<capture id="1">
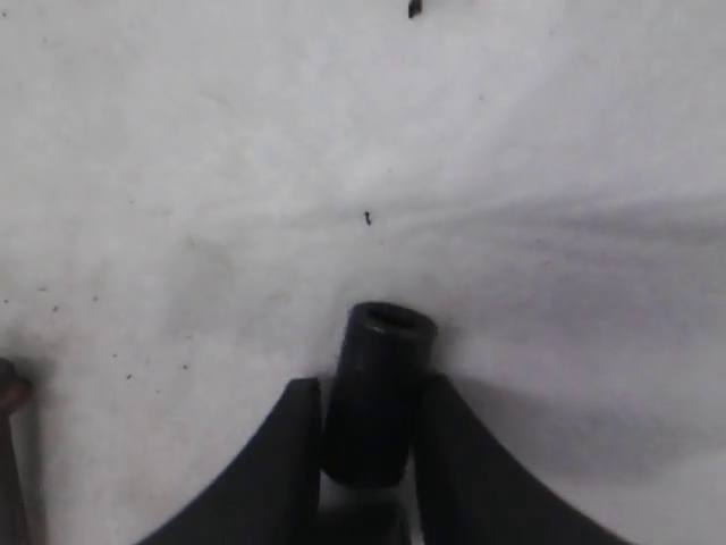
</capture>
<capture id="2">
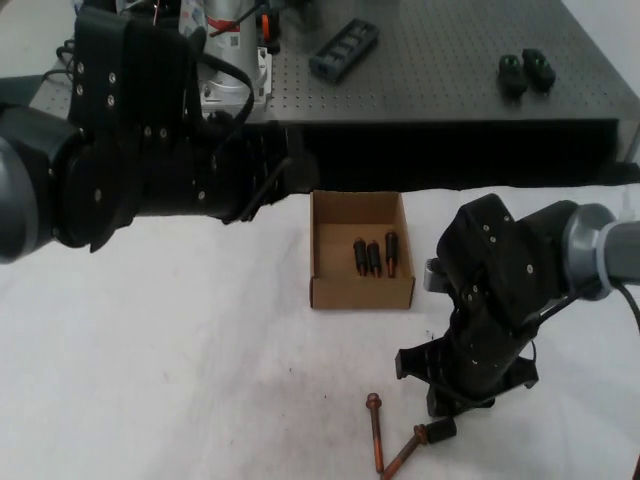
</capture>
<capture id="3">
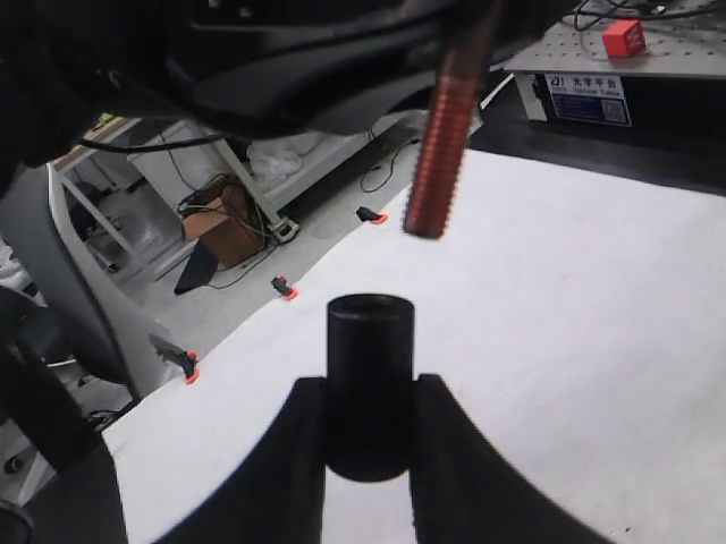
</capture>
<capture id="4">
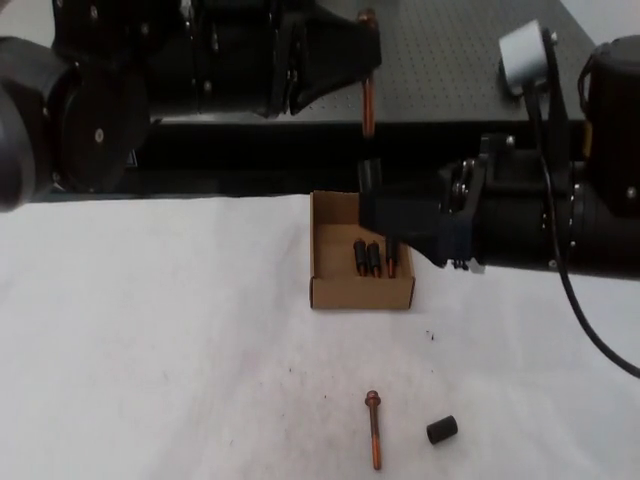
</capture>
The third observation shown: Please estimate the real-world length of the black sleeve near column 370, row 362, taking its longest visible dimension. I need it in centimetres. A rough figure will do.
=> 4 centimetres.
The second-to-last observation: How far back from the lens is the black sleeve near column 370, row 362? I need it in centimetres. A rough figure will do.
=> 11 centimetres.
